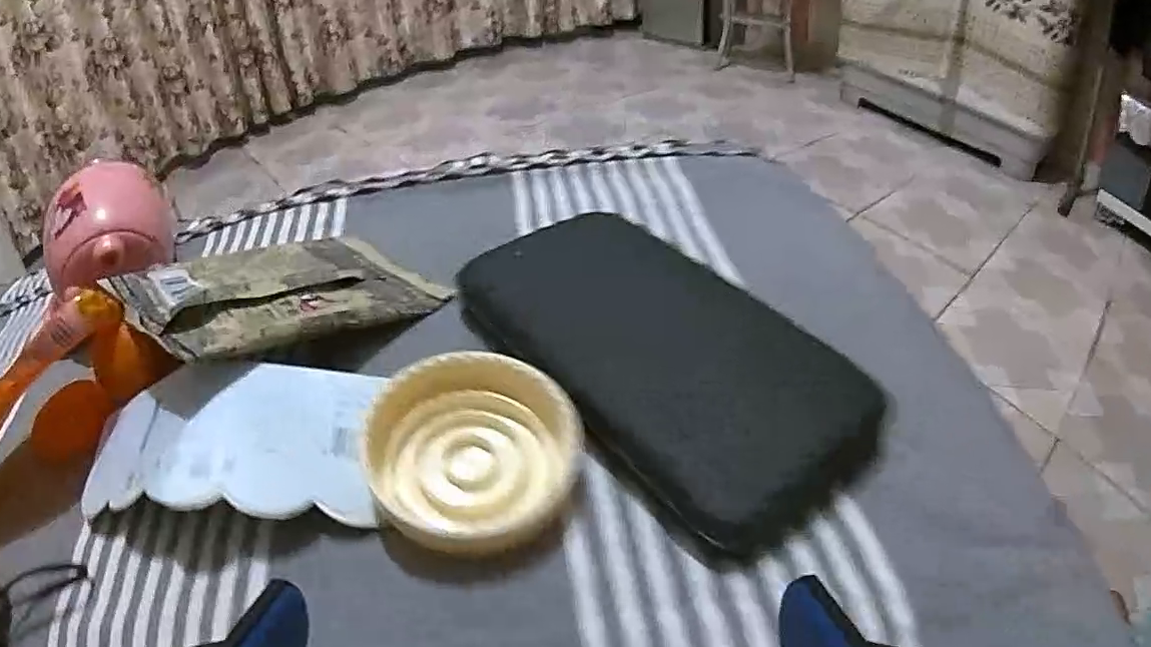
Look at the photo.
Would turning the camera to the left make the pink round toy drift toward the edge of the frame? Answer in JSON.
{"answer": "no"}
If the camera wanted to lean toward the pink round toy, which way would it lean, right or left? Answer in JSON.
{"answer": "left"}
